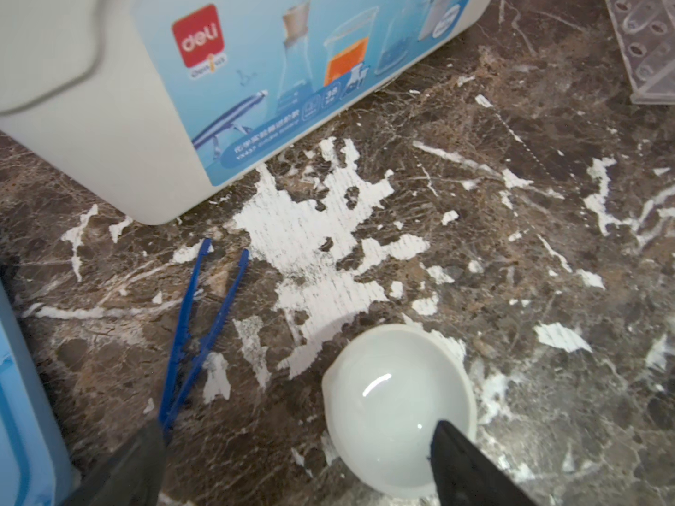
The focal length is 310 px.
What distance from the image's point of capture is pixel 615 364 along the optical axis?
7.12 inches

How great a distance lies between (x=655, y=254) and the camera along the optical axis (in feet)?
0.667

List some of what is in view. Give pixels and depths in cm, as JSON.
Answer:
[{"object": "marble-patterned tabletop", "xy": [583, 391], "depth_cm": 17.4}, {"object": "dark blue tweezers", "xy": [182, 327], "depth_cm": 15.2}]

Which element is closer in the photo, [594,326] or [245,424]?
[245,424]

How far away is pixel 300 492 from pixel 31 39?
0.596 ft

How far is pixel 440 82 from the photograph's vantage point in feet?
0.747

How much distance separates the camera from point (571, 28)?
0.832ft

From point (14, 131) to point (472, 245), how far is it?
0.682ft

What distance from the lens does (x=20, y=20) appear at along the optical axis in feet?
0.204

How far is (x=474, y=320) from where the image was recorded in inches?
7.05

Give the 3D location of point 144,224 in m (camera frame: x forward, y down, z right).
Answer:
(0.163, -0.015, -0.110)

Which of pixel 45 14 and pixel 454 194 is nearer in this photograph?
pixel 45 14

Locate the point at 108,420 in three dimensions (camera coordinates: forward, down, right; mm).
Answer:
(141, 80, -117)

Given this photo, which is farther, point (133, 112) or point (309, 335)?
point (309, 335)

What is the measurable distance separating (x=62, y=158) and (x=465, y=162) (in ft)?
0.687

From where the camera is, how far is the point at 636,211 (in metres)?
0.211

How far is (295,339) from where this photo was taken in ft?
0.539

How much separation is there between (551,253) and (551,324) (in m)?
0.039
